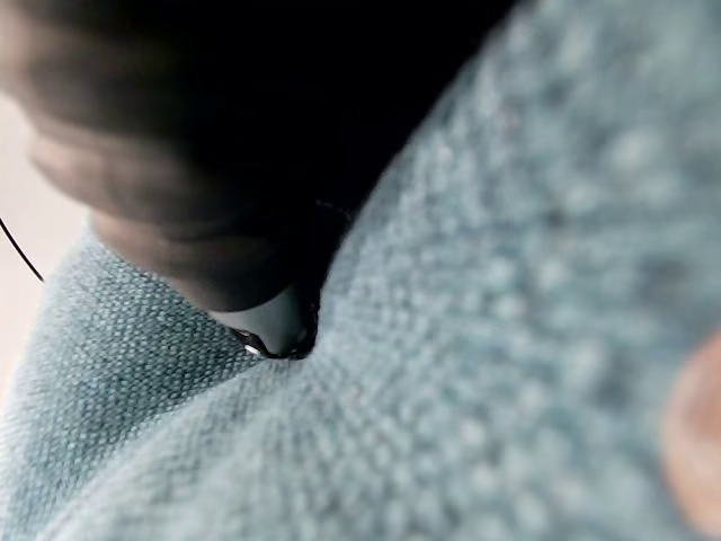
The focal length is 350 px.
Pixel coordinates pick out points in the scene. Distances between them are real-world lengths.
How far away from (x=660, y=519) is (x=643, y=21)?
47mm

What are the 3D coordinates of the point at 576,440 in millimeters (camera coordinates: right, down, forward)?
(27, 18, 42)

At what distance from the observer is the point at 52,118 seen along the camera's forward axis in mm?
66

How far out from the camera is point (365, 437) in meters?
0.058

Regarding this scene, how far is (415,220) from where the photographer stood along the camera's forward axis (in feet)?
0.175

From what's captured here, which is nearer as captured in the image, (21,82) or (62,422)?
(21,82)

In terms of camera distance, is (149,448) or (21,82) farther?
(149,448)

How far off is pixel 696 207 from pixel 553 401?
0.086 ft

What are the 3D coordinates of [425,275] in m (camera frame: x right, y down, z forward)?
(0.012, -0.002, 0.052)

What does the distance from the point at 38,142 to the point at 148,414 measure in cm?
6.9

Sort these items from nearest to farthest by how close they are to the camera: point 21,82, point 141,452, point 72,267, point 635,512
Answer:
point 635,512, point 21,82, point 141,452, point 72,267

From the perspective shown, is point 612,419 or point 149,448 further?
point 149,448

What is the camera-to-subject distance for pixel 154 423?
0.096m

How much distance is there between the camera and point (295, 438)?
0.214 ft

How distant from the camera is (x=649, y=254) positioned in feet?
0.143

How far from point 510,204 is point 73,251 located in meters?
0.133

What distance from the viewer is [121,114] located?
6.2 cm

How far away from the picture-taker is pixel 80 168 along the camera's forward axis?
0.068 metres

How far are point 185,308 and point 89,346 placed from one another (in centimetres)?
3.0

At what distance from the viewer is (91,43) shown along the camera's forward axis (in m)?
0.042

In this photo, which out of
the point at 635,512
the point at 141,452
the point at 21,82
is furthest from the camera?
the point at 141,452

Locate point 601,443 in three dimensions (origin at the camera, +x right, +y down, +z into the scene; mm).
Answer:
(29, 18, 40)

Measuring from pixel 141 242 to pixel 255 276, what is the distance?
0.023m
